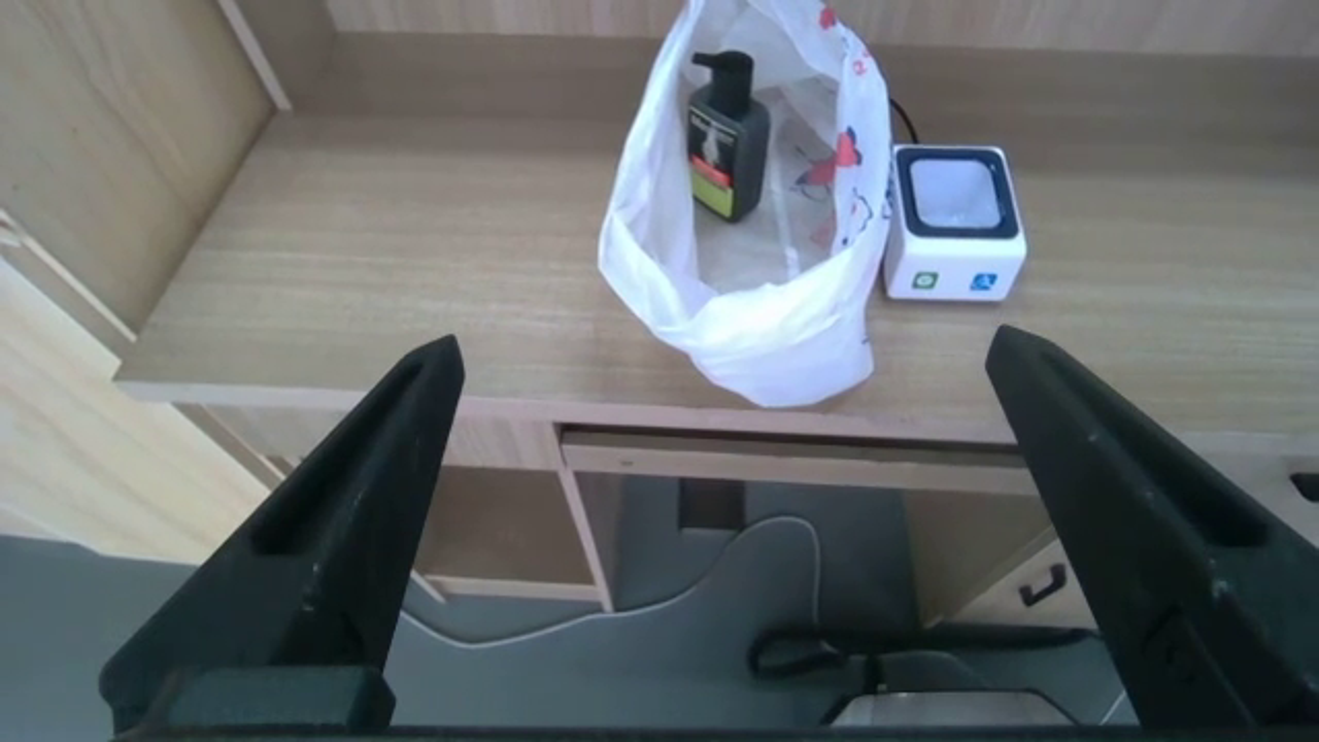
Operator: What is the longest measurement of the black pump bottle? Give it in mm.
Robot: 134
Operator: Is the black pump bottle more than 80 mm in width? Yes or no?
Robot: no
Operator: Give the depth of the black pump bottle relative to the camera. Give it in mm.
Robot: 524
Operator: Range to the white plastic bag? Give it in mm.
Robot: 424
